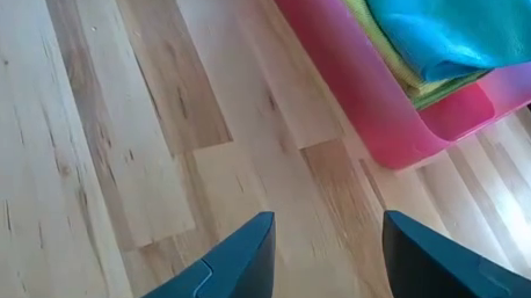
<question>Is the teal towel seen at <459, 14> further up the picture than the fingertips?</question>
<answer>Yes</answer>
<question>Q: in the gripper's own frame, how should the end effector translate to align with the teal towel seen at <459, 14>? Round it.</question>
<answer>Right: 0.12 m; up: 0.06 m</answer>
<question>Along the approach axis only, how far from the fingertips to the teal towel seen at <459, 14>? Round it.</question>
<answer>0.23 m</answer>
